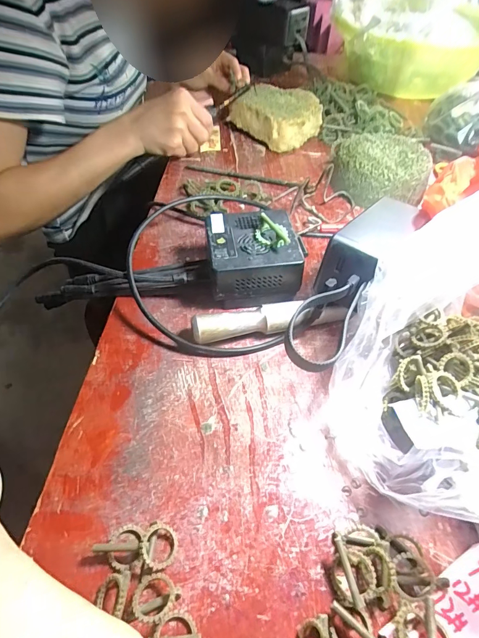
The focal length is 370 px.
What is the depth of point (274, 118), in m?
0.499
